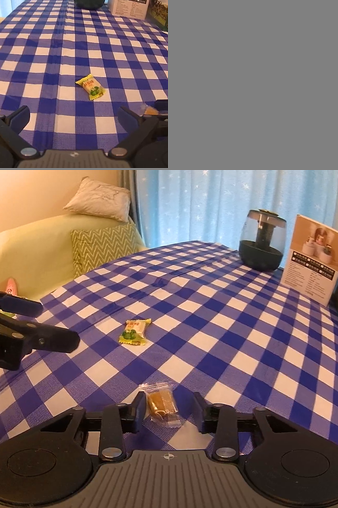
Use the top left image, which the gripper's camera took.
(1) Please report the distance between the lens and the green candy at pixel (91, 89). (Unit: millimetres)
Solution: approximately 239 mm
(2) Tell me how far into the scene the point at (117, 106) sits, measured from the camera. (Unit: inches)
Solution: approximately 9.3 in
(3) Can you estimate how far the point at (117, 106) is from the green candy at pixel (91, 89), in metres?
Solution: approximately 0.050 m
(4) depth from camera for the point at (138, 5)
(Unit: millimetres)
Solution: approximately 487 mm
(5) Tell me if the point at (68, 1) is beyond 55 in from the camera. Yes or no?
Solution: no
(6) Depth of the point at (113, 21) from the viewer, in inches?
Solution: approximately 18.3 in
